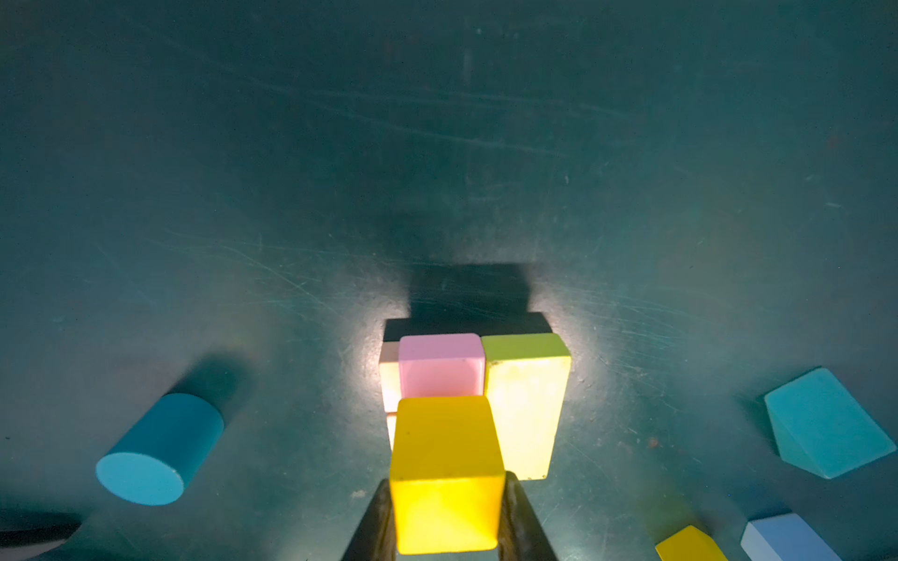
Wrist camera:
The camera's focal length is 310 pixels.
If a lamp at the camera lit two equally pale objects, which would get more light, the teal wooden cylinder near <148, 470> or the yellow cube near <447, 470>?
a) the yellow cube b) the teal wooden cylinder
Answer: a
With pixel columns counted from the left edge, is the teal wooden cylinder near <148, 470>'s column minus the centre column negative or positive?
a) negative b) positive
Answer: a
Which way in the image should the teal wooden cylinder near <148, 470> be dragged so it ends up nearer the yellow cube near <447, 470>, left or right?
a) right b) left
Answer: a
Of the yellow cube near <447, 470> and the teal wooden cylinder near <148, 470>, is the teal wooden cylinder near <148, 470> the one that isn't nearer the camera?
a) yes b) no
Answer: a
